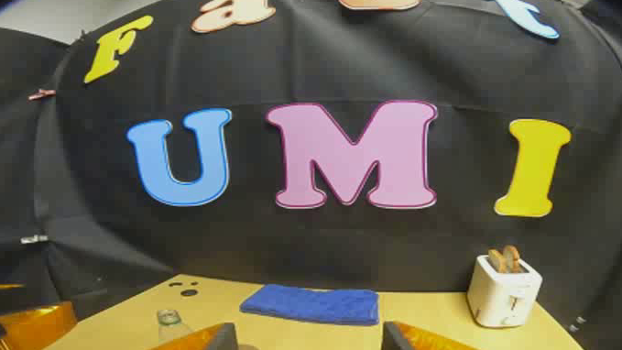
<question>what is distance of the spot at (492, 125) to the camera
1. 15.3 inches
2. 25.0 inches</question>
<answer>2</answer>
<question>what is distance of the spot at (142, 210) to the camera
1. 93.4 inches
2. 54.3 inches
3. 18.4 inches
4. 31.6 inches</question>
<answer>4</answer>
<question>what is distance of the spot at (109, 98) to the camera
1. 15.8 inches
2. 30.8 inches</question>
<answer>2</answer>
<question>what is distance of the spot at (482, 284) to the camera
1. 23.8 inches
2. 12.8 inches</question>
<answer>1</answer>
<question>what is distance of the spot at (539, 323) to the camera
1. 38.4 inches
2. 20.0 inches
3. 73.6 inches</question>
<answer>2</answer>
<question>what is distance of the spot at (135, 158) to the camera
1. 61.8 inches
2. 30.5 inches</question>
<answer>2</answer>
